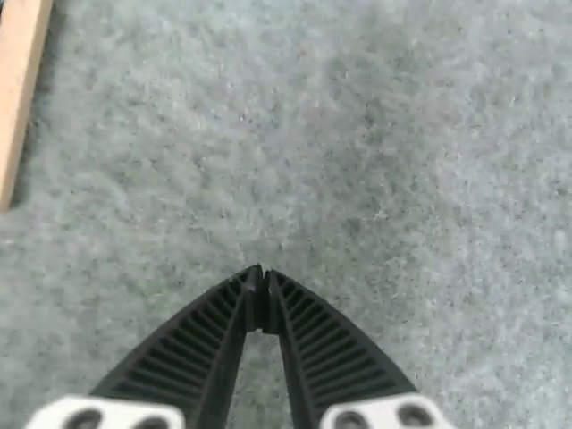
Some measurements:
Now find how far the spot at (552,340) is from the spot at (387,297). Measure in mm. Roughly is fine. 77mm
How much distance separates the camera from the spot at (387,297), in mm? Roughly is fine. 148mm
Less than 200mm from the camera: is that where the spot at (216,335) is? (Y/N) Y
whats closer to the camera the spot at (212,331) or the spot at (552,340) The spot at (212,331)
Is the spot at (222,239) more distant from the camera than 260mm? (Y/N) N
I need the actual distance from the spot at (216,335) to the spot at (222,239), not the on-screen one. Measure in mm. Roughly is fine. 42mm
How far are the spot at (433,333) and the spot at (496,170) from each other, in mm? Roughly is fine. 71mm
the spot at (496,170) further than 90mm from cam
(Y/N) Y
